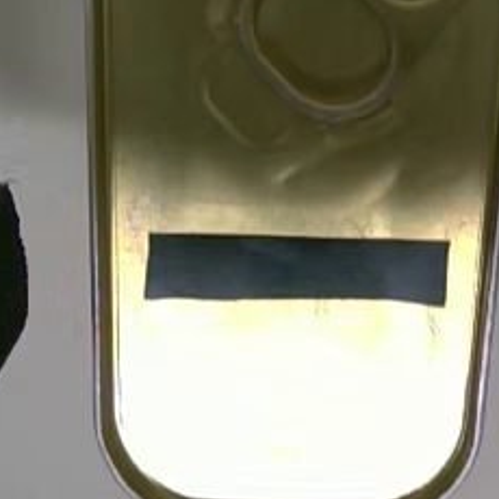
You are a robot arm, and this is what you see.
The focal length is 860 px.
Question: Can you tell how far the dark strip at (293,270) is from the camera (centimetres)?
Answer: Roughly 12.2 centimetres.

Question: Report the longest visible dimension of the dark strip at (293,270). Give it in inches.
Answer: 1.7 inches.

